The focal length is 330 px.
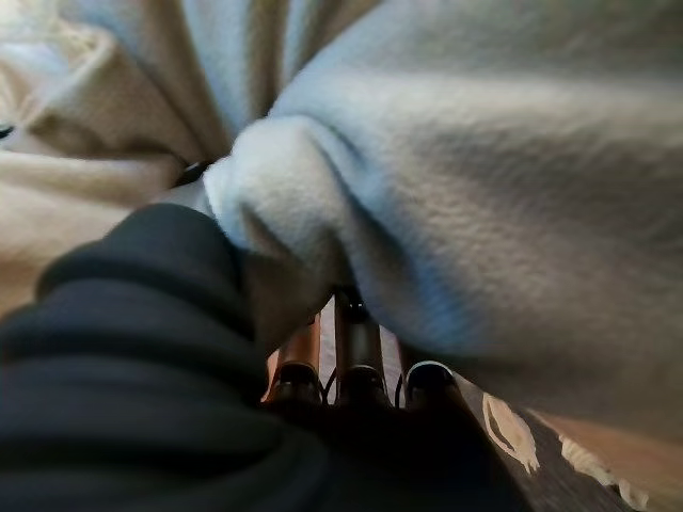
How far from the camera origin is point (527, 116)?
39 millimetres

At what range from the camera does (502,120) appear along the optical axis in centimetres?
4.1
